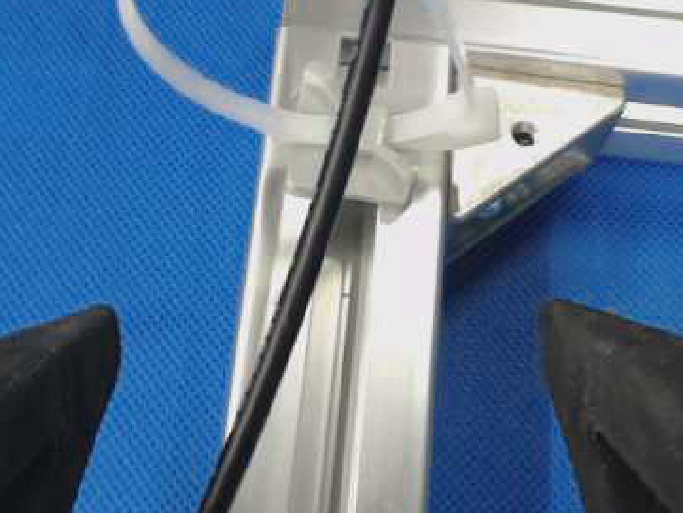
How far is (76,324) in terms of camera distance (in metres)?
0.143

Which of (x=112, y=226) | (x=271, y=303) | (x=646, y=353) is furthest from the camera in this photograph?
(x=112, y=226)

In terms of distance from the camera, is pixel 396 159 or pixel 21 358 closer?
pixel 21 358

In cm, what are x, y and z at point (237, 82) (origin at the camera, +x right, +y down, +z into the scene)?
(-1.9, -3.1, 22.1)

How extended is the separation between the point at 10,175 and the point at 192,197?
0.032 m

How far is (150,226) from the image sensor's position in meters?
0.209

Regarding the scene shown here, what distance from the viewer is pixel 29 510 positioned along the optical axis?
0.129m

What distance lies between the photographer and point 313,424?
176 millimetres

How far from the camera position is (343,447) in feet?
0.566

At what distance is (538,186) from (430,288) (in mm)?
34

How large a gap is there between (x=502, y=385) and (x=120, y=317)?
0.064 meters

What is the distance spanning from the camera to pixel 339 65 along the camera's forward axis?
0.628ft

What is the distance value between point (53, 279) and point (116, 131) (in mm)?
30

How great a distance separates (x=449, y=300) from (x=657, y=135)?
0.148 feet

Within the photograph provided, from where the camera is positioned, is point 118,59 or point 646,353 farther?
point 118,59

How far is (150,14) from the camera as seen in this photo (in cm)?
22.7

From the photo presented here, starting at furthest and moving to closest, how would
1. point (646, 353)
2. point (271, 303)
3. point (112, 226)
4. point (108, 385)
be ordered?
point (112, 226)
point (271, 303)
point (108, 385)
point (646, 353)

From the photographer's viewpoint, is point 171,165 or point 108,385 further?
point 171,165

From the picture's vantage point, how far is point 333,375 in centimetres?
18.0

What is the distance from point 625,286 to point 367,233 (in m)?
0.052

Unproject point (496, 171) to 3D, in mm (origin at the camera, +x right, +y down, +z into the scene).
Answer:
(24, -13, 192)

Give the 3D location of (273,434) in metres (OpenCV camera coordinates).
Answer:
(-0.010, 0.025, 0.174)

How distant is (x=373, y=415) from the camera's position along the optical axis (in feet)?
0.559
